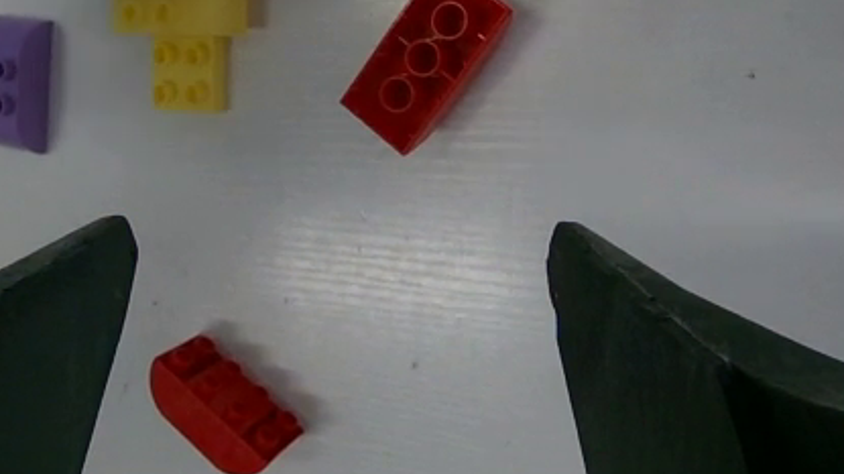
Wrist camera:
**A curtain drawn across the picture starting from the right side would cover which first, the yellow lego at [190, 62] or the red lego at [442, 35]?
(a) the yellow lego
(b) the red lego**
(b)

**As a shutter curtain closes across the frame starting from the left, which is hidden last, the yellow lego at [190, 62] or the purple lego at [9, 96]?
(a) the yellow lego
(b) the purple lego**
(a)

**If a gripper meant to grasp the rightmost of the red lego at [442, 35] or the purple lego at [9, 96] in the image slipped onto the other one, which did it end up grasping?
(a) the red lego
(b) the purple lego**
(b)

